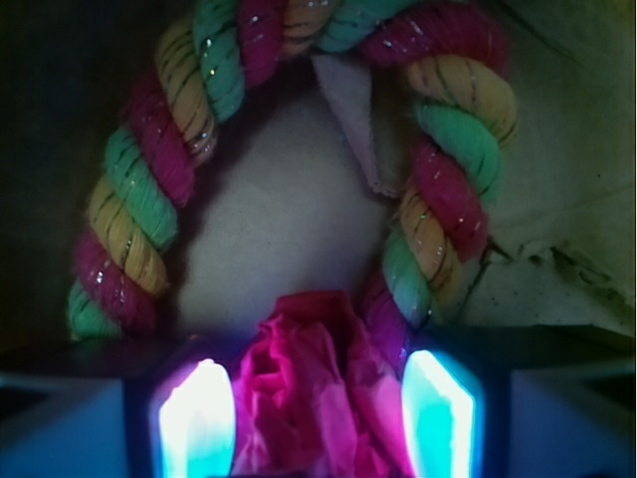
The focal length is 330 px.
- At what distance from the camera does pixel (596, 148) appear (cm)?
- ~8.0 centimeters
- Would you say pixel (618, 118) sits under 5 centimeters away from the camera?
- no
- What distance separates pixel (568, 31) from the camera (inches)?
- ~3.1 inches
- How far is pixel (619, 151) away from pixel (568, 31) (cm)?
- ~3.5 centimeters
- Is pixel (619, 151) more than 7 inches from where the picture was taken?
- no
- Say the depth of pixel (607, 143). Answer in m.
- ~0.079 meters
